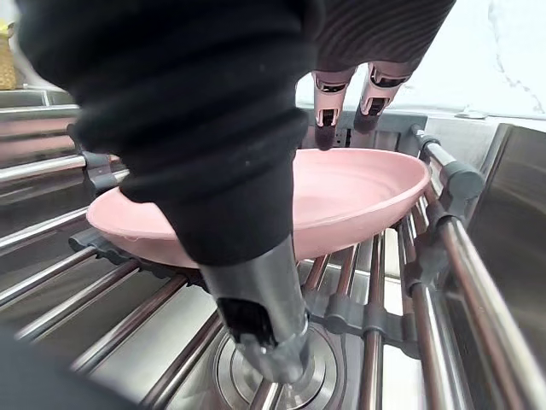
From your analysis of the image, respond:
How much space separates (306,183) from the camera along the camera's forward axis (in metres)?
0.25

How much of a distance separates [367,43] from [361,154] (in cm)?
18.1

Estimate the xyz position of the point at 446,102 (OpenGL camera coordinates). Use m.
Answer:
(0.253, 0.159, -0.362)

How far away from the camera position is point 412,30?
6.9 centimetres

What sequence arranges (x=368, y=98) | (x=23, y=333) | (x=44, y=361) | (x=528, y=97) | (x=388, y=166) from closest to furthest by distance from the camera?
(x=44, y=361), (x=23, y=333), (x=368, y=98), (x=388, y=166), (x=528, y=97)

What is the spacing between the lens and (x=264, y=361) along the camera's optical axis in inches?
2.87

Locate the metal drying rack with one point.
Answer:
[375,283]

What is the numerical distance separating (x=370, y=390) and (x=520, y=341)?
57mm

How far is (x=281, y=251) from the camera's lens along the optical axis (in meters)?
0.06

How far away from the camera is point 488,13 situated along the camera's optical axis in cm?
32.5

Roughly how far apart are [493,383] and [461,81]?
44.2 centimetres

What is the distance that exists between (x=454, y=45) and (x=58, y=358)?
1.692 ft

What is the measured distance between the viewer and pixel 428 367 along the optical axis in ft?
0.22

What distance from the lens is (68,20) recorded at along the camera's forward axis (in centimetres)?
3.8

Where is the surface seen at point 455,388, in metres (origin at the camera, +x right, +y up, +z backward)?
(0.042, -0.039, -0.058)

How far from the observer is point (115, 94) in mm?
43

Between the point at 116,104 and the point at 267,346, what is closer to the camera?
the point at 116,104

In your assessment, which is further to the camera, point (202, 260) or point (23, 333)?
point (23, 333)
